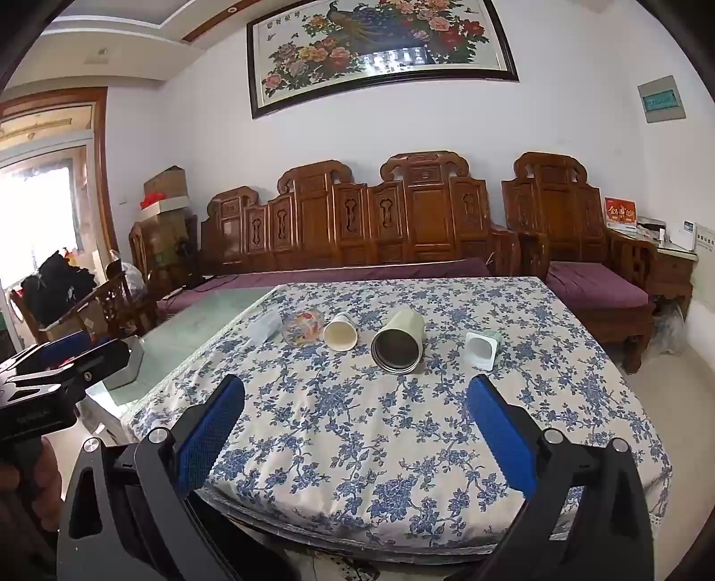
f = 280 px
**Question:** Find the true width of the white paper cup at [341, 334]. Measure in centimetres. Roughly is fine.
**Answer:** Roughly 7 centimetres

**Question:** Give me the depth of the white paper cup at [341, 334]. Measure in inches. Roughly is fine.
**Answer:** Roughly 23 inches

